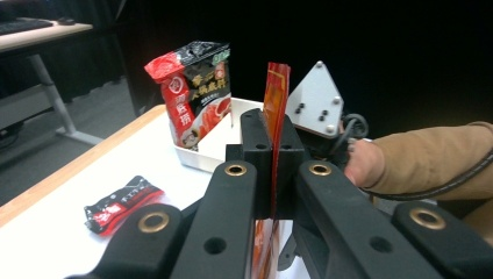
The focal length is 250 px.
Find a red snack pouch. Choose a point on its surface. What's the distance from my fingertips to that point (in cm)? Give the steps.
Where the fingertips would meet: at (257, 128), depth ≈ 10.8 cm
Red snack pouch: at (191, 71), depth ≈ 41.1 cm
Ahead = object depth - fingertip depth = 41.1 - 10.8 = 30.3 cm
Right of the fingertips ≈ -9.5 cm
Down from the fingertips ≈ -10.7 cm
Total distance = √(ahead² + right² + down²) = √(30.3² + (-9.5)² + (-10.7)²) = 33.5 cm
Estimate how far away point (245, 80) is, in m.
1.140
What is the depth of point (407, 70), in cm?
78.4
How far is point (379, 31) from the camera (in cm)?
77.8
